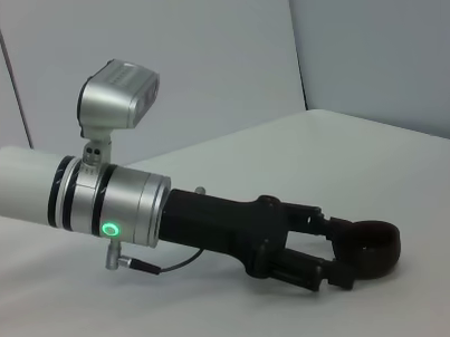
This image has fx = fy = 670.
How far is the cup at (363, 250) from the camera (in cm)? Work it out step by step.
True size ≈ 5.1 cm
Endpoints: (333, 250), (400, 250)
Size in pixels = 400 - 333 = 67 px
Depth = focal length * true size / size in pixels = 670 * 5.1 / 67 = 51.0 cm
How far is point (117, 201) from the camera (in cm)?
50.6
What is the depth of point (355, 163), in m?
0.764
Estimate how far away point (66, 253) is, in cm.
66.4
